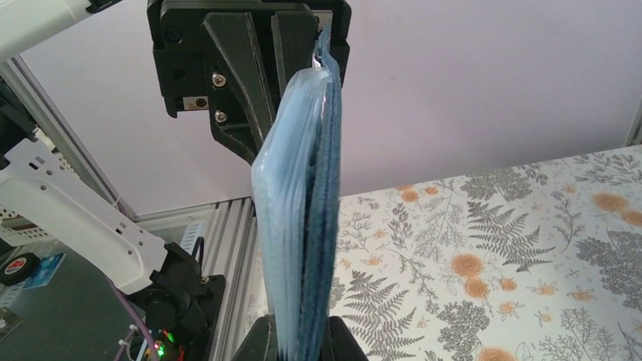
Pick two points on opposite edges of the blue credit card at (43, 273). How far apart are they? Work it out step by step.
True size ≈ 8.5 cm
Edges: (33, 288), (58, 253)
Size in the image = √((58 − 33)² + (288 − 253)²) = 43 px
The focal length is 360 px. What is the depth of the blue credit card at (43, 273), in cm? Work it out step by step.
Depth = focal length × true size ÷ size in the image = 360 × 8.5 ÷ 43 = 71.2 cm
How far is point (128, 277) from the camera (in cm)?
41.9
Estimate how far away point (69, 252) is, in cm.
78.6
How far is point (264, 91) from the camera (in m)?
0.144
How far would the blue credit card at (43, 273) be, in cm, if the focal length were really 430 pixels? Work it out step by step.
Depth = focal length × true size ÷ size in the image = 430 × 8.5 ÷ 43 = 85.0 cm
